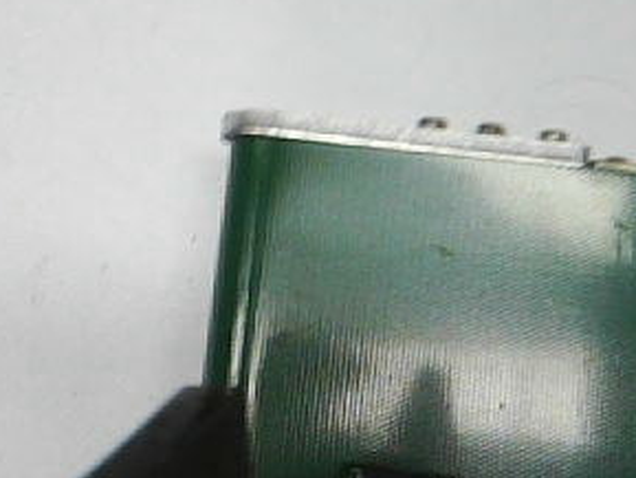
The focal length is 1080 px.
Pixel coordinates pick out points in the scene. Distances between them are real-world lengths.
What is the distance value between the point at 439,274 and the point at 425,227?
0.41 inches

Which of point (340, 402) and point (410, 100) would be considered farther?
point (410, 100)

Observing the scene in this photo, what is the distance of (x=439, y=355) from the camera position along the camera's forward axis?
22.9 centimetres

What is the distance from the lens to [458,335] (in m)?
0.23

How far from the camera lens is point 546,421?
228 millimetres

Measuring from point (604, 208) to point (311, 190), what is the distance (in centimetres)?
6.4

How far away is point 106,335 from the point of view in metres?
0.29

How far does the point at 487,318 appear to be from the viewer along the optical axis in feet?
0.75

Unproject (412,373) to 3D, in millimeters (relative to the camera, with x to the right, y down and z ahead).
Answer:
(20, 28, 228)

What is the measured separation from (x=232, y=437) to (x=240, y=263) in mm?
116

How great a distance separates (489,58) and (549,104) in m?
0.02

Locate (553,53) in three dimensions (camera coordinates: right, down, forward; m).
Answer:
(0.067, -0.053, 0.303)

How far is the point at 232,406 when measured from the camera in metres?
0.12

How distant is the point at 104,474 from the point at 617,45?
241mm

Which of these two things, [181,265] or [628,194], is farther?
[181,265]

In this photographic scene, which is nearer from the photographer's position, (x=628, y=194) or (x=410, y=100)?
(x=628, y=194)

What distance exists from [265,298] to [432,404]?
0.137 ft

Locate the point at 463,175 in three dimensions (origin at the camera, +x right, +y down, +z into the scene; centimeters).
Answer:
(3.1, -1.4, 23.2)

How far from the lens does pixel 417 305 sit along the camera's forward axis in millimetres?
230

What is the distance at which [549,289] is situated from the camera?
0.756ft

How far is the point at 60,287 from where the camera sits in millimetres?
296
